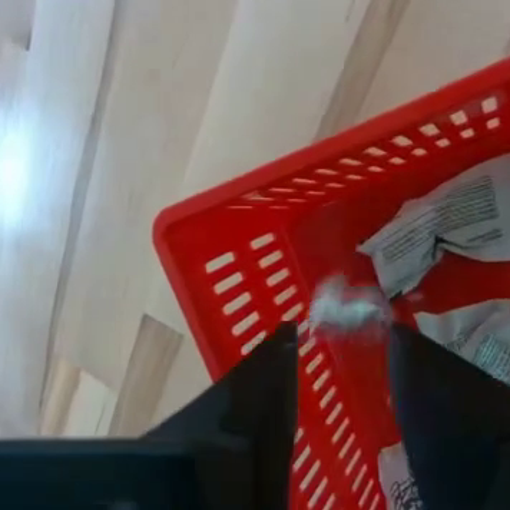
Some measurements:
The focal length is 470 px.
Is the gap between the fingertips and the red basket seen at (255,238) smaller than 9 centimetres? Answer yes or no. yes
